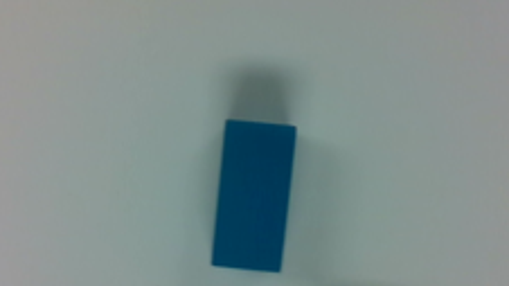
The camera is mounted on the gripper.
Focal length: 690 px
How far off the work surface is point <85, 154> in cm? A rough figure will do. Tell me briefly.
Point <85, 154> is 0 centimeters above the work surface.
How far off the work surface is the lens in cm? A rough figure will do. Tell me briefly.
The lens's height over the work surface is 31 centimeters.
